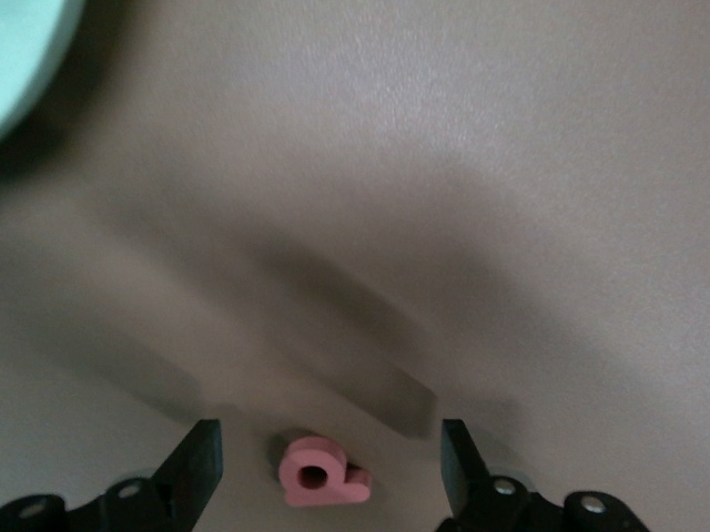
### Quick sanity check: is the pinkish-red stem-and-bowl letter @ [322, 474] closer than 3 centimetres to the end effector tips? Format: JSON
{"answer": true}

